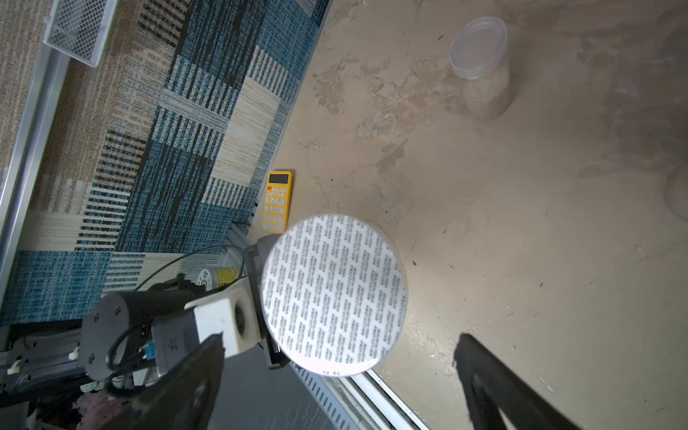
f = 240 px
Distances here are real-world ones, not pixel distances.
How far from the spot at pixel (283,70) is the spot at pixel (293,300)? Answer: about 66.7 cm
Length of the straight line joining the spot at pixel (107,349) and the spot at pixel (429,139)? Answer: about 43.6 cm
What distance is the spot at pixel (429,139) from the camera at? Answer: about 39.6 cm
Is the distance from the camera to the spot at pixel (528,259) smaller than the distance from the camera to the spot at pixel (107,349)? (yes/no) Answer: no
